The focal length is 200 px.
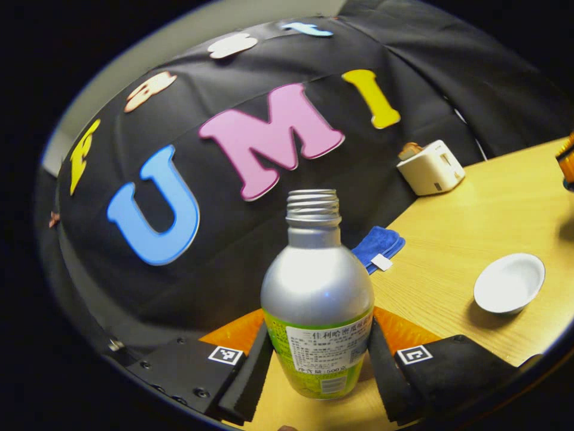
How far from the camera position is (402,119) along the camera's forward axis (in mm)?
570

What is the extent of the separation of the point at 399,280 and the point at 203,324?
23.67 inches

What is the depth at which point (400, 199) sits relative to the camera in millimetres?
571

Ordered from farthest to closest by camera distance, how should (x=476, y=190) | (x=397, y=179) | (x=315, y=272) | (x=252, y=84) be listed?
(x=397, y=179)
(x=252, y=84)
(x=476, y=190)
(x=315, y=272)

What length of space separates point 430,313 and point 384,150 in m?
0.58

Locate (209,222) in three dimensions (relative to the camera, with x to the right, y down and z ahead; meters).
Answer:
(-0.210, 0.022, 0.487)

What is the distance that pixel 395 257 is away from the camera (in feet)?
1.27

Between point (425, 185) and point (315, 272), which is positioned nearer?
point (315, 272)

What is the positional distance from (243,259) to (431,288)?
446 mm

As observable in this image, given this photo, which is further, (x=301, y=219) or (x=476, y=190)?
(x=476, y=190)

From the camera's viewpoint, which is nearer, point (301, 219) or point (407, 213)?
point (301, 219)

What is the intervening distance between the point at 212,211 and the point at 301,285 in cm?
45.5

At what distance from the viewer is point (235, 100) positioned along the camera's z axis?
47.1 centimetres

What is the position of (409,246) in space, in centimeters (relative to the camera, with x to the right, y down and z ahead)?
(29.0, 8.5, 38.2)

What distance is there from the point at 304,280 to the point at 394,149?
675 mm

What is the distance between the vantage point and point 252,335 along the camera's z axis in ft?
0.30

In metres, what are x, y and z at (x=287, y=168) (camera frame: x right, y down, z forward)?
(0.000, -0.143, 0.499)

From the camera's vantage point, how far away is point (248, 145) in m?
0.48

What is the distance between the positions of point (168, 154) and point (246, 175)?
0.26 meters

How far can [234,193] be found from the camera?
1.604 ft

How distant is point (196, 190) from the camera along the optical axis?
47.6 cm

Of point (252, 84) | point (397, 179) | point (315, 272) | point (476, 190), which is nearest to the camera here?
point (315, 272)

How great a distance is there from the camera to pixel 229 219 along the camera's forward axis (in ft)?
1.61
